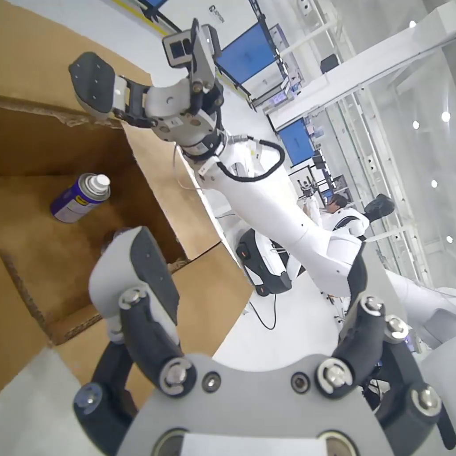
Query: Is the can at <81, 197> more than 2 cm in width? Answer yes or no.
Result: yes
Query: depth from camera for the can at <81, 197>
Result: The can at <81, 197> sits about 28.4 cm away.
